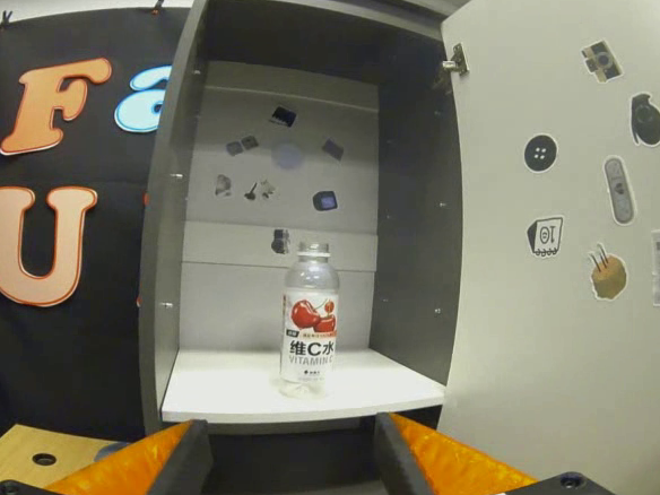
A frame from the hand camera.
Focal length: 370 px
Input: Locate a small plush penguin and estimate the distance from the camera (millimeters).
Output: I can't find the small plush penguin in this picture.
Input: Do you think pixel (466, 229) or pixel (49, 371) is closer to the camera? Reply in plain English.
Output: Pixel (466, 229), I think.
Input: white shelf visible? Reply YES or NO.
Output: YES
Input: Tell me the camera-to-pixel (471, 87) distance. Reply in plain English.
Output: Depth: 421 millimeters.
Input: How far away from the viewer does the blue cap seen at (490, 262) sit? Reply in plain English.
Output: I can't see the blue cap here.
